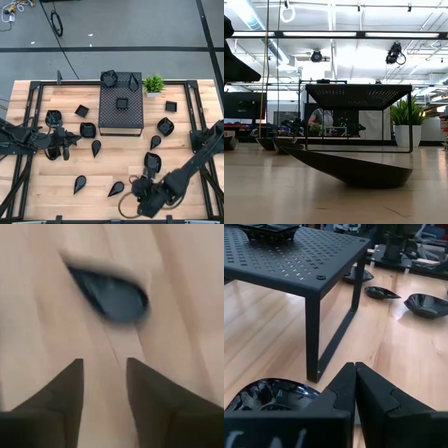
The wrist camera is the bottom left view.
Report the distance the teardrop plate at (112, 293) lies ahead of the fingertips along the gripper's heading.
0.111 m in the pointing direction.
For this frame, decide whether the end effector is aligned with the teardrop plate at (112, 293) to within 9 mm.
no
